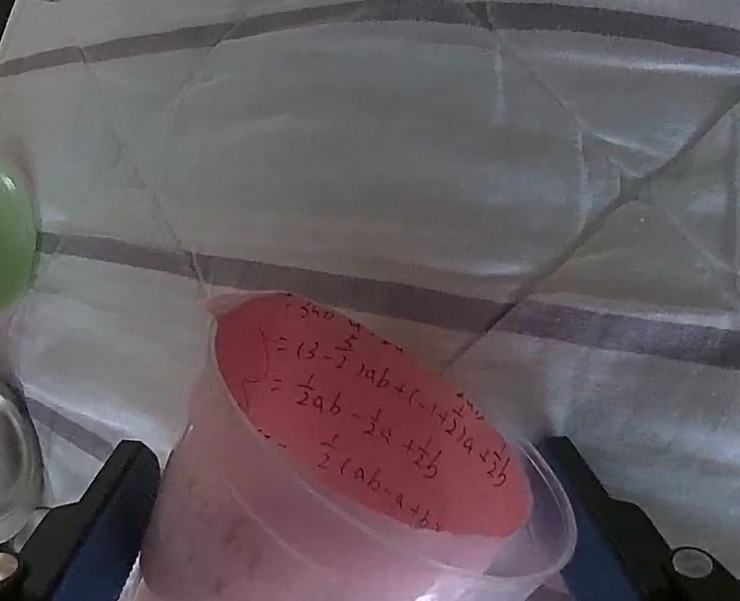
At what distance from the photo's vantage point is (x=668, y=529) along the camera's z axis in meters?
0.097

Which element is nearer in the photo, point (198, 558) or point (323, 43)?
point (198, 558)

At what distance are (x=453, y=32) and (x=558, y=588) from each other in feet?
0.402

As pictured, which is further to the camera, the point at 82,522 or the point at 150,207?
the point at 150,207

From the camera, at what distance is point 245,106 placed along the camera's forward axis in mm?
142

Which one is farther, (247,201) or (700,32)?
(247,201)

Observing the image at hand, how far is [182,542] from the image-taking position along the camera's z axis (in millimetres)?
76

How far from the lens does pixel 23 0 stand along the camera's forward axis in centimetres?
19.7

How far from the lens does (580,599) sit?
8.3 centimetres

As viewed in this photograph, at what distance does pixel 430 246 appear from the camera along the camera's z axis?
121mm

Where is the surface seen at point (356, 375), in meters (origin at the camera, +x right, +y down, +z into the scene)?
(-0.002, 0.014, 0.111)

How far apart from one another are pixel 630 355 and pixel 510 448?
3.0cm

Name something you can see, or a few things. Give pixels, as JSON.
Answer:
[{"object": "clear plastic cup", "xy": [325, 550]}]

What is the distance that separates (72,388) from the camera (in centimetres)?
16.2

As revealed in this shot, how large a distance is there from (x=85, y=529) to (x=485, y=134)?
0.106m

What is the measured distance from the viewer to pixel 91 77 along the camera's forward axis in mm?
169

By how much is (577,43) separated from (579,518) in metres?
0.094

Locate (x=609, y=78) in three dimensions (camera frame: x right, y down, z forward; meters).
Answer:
(0.051, -0.046, 0.108)
